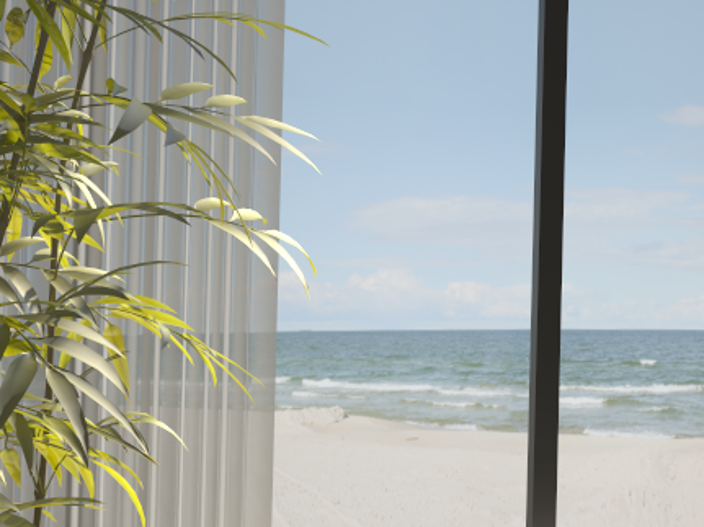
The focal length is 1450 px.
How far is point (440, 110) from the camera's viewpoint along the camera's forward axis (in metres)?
14.7

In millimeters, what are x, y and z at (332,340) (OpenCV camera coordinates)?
(-190, 769, 14620)

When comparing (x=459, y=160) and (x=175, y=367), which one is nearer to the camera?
(x=175, y=367)

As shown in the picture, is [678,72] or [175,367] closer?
[175,367]

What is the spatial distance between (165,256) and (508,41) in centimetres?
1119

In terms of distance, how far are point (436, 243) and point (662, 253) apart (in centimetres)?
233

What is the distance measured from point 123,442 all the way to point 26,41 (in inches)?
106

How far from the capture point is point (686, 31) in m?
14.7

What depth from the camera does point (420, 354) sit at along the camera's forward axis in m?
14.7

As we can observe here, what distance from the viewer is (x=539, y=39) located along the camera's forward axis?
4298 mm

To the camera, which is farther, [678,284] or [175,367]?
[678,284]

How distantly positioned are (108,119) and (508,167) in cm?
1112

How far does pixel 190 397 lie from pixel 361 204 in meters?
10.7

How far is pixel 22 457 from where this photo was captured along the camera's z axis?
3889 millimetres

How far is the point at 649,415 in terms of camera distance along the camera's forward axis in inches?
581

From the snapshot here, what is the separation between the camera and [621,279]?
48.4 feet

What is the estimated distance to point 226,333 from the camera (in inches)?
156

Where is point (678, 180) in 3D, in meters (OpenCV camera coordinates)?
(3.37, -0.86, 14.71)

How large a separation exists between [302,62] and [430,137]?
4.89 feet

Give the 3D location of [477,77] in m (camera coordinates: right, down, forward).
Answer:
(1.29, -1.91, 14.70)

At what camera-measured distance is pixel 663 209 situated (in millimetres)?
14720
